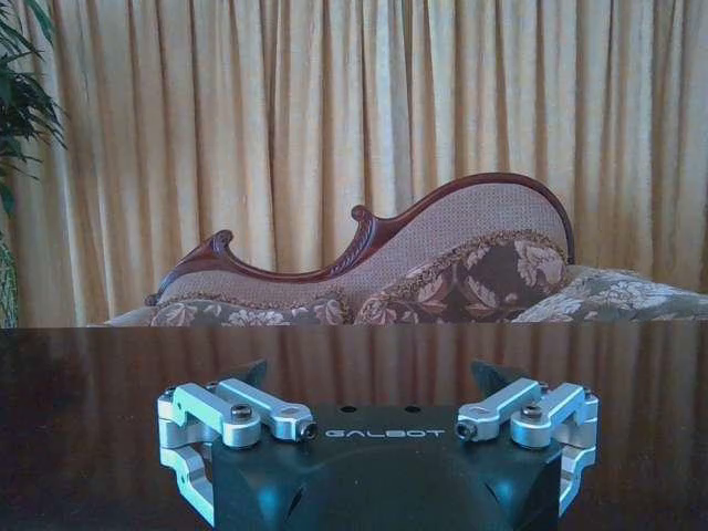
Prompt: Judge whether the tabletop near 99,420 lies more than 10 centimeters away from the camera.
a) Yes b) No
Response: a

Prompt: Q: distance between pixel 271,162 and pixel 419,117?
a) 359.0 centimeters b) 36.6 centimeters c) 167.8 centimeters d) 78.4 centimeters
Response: d

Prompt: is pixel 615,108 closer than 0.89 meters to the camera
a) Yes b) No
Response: b

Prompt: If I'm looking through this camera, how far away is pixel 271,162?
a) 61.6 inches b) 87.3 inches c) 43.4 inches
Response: b

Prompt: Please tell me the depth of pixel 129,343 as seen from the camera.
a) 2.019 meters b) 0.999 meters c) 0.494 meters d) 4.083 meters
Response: c

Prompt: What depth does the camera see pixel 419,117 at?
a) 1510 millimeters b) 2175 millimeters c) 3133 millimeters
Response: b

